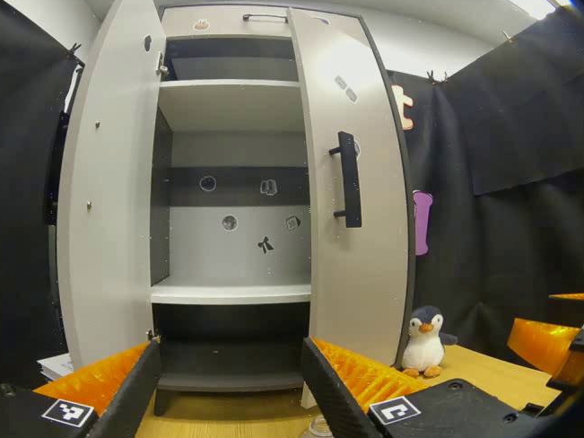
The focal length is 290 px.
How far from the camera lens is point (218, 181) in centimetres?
73.4

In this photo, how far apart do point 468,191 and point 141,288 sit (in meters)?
1.450

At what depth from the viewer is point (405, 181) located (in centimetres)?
51.9

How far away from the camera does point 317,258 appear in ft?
1.323

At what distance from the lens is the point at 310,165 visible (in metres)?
0.412

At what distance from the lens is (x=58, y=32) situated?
1.100 metres

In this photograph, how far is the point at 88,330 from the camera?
195 millimetres

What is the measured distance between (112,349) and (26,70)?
1.135m

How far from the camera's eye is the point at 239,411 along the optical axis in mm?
512

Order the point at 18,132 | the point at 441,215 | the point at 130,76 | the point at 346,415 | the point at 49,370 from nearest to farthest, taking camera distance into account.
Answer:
the point at 346,415 → the point at 130,76 → the point at 49,370 → the point at 18,132 → the point at 441,215

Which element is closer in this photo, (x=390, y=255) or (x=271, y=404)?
(x=390, y=255)

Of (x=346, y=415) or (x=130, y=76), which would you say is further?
(x=130, y=76)

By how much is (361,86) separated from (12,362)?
1297 millimetres

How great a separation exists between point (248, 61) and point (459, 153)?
3.765 ft

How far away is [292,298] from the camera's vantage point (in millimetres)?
485

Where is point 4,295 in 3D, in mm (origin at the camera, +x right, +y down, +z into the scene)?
(-847, 281, 509)

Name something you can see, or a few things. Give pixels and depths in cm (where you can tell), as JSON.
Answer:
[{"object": "penguin plush", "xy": [424, 343]}, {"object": "cabinet", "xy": [231, 105], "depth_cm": 59.2}]

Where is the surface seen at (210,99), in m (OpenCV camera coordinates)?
(-0.165, -0.296, 0.552)
